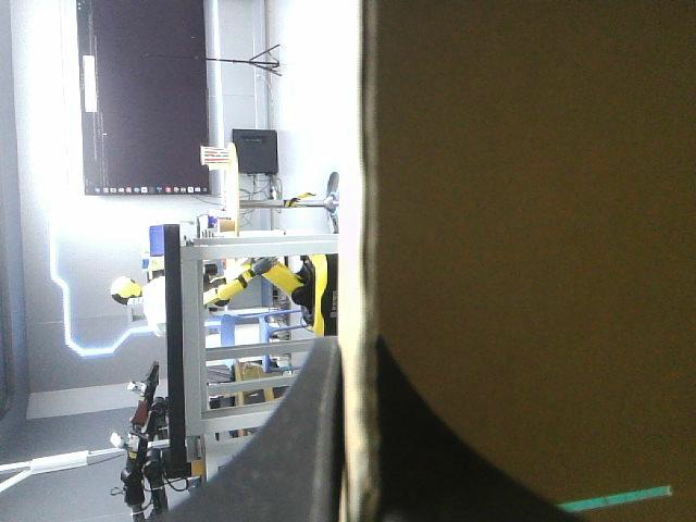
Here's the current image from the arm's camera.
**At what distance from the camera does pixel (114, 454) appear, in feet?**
Estimated at 7.1 feet.

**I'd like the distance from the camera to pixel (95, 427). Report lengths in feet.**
Roughly 19.2 feet.

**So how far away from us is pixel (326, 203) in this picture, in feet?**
It's roughly 15.0 feet from the lens.

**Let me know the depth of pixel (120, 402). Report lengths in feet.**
Looks like 21.0 feet.

